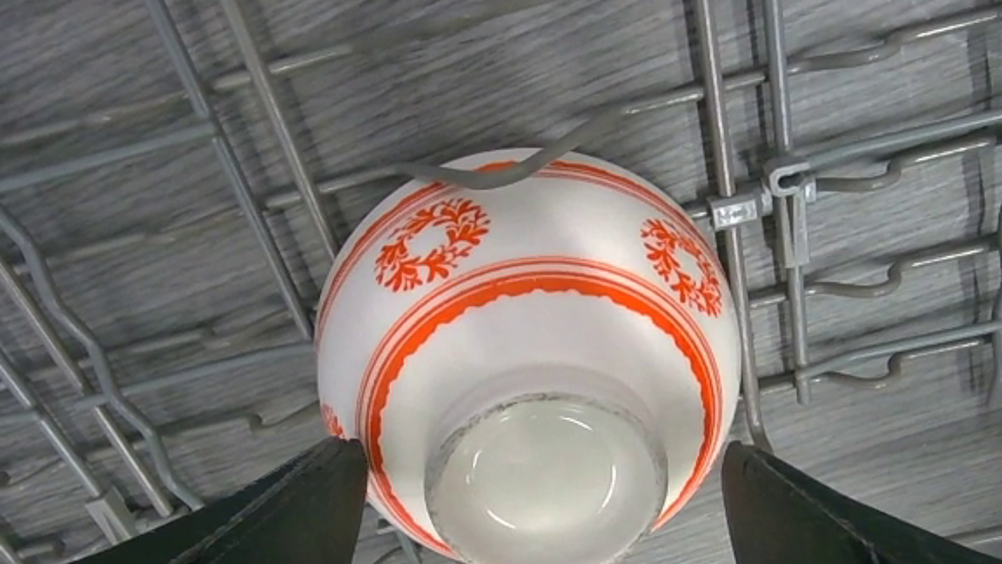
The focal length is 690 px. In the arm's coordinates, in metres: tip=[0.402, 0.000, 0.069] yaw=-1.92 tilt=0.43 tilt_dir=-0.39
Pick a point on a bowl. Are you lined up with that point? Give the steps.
Bowl: pixel (527, 340)
Spot straight below the gripper: (542, 453)
Offset right in the picture ≈ -0.002 m
Offset up in the picture ≈ 0.028 m
Picture right, in the arm's axes = (cos(yaw), sin(yaw)) = (cos(-1.92), sin(-1.92)) = (-0.342, -0.940)
Picture up, in the arm's axes = (-sin(yaw), cos(yaw)) = (0.940, -0.342)
Move = offset right · picture right + offset up · picture up = -0.002 · (-0.342, -0.940) + 0.028 · (0.940, -0.342) = (0.027, -0.008) m
Goal = tip + move = (0.402, 0.000) + (0.027, -0.008) = (0.429, -0.008) m
Distance to move = √(0.027² + (-0.008)²) = 0.028 m
Lined up (within 0.02 m)? 0.028 ≥ 0.02, so no
